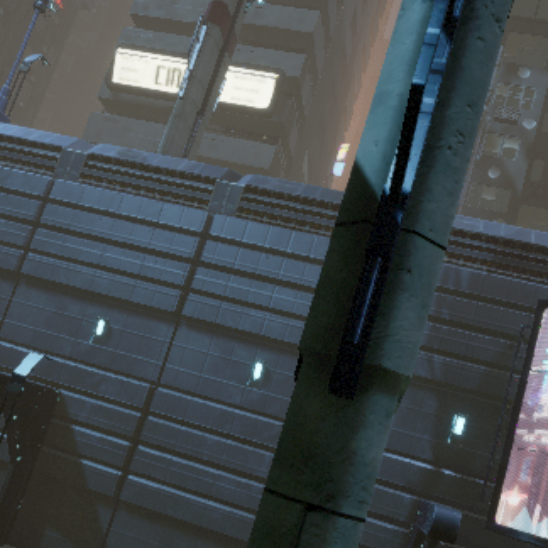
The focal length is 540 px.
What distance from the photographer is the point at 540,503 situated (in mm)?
13597

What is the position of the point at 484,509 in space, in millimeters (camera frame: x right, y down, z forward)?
(5797, 6478, 13756)

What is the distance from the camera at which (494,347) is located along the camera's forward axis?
605 inches

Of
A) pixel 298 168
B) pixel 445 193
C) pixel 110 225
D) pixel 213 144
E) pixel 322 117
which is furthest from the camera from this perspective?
pixel 322 117

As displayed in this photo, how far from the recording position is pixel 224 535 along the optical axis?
14.6 meters

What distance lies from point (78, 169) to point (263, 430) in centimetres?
1162

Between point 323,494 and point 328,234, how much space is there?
50.0 ft

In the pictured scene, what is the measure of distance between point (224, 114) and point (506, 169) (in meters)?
16.4

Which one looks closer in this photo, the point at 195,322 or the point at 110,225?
the point at 195,322

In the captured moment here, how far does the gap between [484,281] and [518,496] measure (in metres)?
6.25

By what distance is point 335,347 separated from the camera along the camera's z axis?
3.34 metres

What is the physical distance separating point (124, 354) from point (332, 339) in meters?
15.2

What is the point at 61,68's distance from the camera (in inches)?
3372

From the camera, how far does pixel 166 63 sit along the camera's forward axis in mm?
35297

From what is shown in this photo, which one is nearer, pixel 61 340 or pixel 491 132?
pixel 61 340

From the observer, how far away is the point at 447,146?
3757 mm

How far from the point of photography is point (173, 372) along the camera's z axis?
1692cm

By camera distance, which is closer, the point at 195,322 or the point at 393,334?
the point at 393,334

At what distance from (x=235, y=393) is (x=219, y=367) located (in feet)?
3.25

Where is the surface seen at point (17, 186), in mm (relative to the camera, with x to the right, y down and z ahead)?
(-8956, -2822, 20185)

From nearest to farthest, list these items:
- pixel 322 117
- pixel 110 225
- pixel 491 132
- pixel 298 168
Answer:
pixel 110 225
pixel 491 132
pixel 298 168
pixel 322 117

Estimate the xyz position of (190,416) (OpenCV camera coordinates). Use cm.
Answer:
(-256, 443, 1609)

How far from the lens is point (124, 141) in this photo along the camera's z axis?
34772mm
